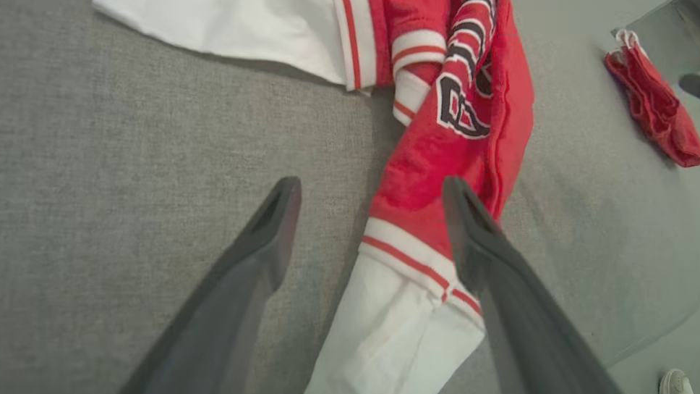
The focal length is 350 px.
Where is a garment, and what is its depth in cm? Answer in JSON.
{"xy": [657, 109], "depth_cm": 42.2}
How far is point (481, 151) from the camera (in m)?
0.18
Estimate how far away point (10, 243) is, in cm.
11.6
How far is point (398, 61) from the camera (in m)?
0.18
